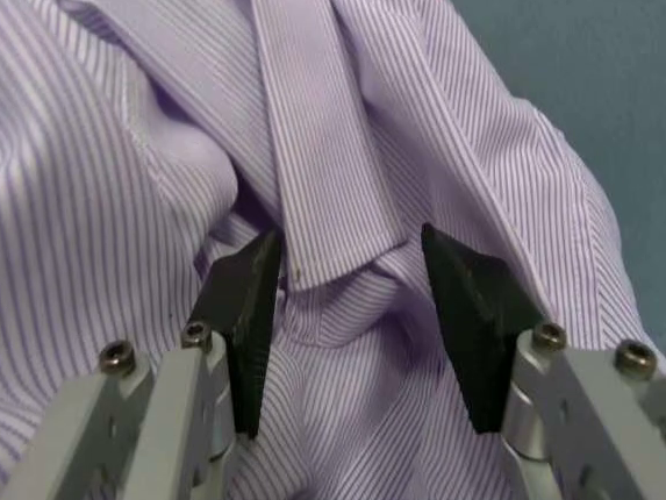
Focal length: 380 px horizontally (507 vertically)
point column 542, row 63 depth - 34.9 centimetres
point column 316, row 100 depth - 14.8 centimetres
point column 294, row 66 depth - 14.7 centimetres
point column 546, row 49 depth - 34.4 centimetres
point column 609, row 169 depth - 35.3 centimetres
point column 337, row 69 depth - 15.2 centimetres
